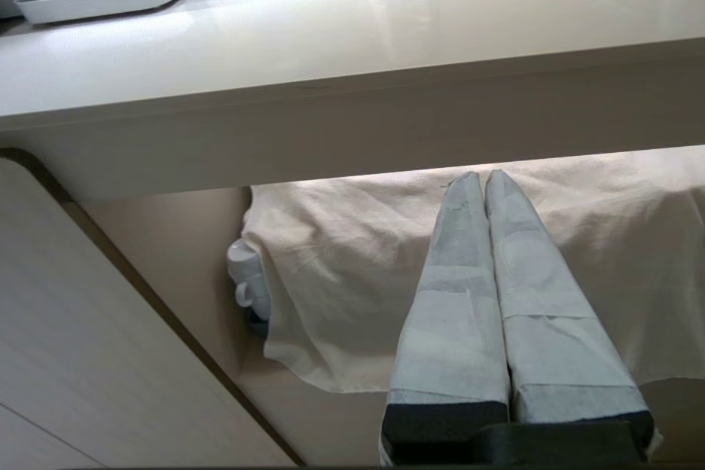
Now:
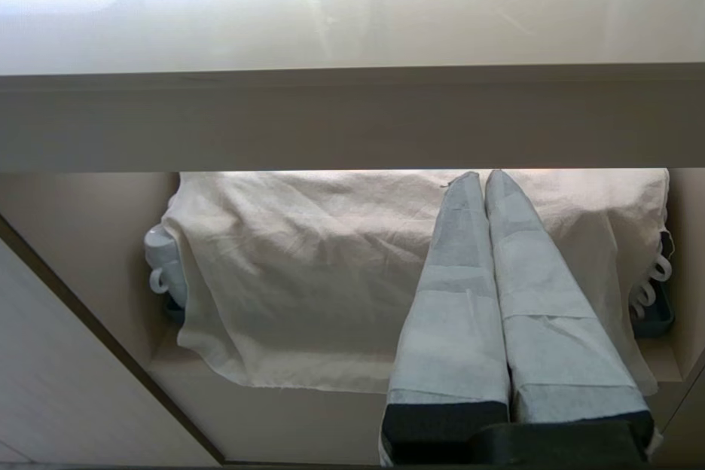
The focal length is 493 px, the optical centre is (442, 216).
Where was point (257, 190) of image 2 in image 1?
[332, 199]
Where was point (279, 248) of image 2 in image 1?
[359, 254]
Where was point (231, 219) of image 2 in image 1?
[309, 229]
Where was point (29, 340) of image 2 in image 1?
[129, 359]
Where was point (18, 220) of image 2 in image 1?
[122, 243]
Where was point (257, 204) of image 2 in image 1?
[333, 212]
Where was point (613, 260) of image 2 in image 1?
[701, 240]
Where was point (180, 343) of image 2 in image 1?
[266, 354]
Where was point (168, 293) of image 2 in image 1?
[251, 306]
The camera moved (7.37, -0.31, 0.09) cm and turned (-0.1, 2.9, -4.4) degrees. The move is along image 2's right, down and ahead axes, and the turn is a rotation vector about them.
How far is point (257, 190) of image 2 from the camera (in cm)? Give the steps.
Match in image 1: (332, 199)
Lens distortion: small
Without the rotation = (332, 199) rotated by (0.1, -2.9, 4.4) degrees = (307, 188)
Parallax in x = 307 - 257 = 50 px
Pixels from centre = 307 - 442 = -135 px
Depth = (focal length × move right - pixels from centre × move ahead) / parallax = (493 × 7.37 - (-135) × 0.09) / 50 = (3633.41 - (-12.15)) / 50 = 3645.56 / 50 = 72.9 cm
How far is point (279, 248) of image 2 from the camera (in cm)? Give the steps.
Match in image 1: (359, 254)
Lens distortion: small
Without the rotation = (359, 254) rotated by (0.1, -2.9, 4.4) degrees = (330, 246)
Parallax in x = 330 - 279 = 51 px
Pixels from centre = 330 - 442 = -112 px
Depth = (focal length × move right - pixels from centre × move ahead) / parallax = (493 × 7.37 - (-112) × 0.09) / 51 = (3633.41 - (-10.08)) / 51 = 3643.49 / 51 = 71.4 cm
